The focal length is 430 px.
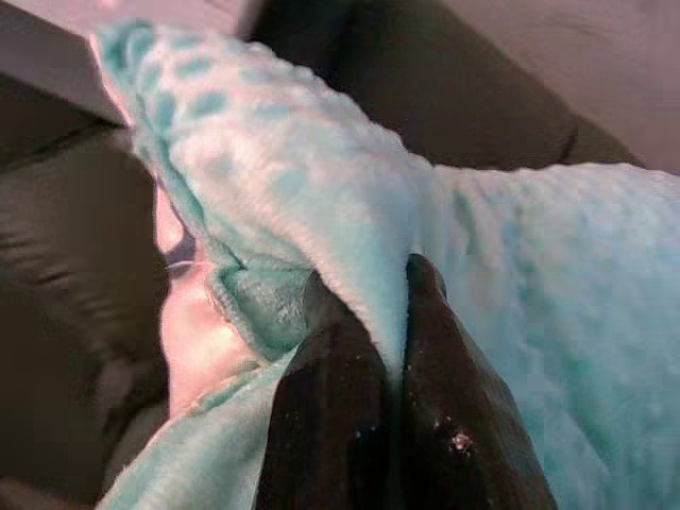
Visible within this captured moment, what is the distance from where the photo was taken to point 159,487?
0.069 meters

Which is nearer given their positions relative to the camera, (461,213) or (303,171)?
(303,171)

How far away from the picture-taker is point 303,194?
0.086 metres

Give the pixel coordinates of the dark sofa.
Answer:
(74, 267)

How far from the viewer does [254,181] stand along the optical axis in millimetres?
95

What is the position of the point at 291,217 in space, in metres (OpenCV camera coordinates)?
(-0.011, -0.008, 0.086)

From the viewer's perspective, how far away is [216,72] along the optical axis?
12.5 centimetres

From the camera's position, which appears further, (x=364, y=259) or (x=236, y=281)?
(x=236, y=281)

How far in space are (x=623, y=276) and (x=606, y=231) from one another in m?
0.021

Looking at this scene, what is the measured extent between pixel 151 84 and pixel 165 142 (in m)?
0.020

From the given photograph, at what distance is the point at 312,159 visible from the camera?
9.3 cm

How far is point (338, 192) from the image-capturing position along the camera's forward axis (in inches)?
3.31

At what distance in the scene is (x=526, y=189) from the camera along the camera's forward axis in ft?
0.567

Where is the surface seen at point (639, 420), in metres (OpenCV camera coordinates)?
(0.084, 0.046, 0.124)

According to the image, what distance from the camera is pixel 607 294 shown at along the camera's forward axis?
0.147 meters

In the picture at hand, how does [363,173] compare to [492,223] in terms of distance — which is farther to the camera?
[492,223]

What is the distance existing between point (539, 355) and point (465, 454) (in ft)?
0.274
